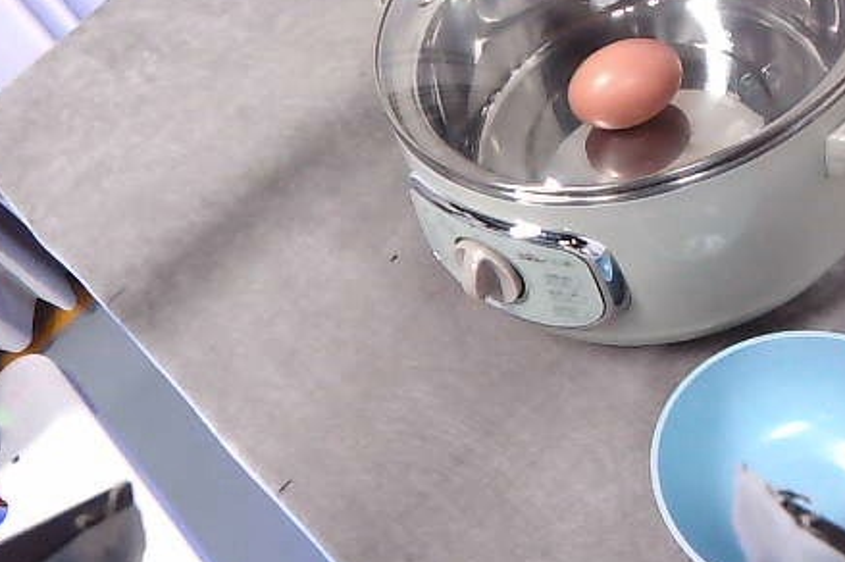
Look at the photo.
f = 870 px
**The steamer @ 665,264: left or right of the hand?**
right

**Along the tool's pointing axis, how far past the tip is the bowl @ 817,459? Measure in mm.**
223

**How far does the hand have to reach forward to get level with the steamer @ 665,264? Measure in mm.**
237

**Does the bowl @ 817,459 lie left or right of the jaws?**
right

**Tell me how to nudge the arm so it's aiming right at the brown egg @ 624,81. Measure in mm.**
87 right / 36 up

**Tell me the distance from the viewpoint to the brown egg @ 624,81. Measure in mm.**
424

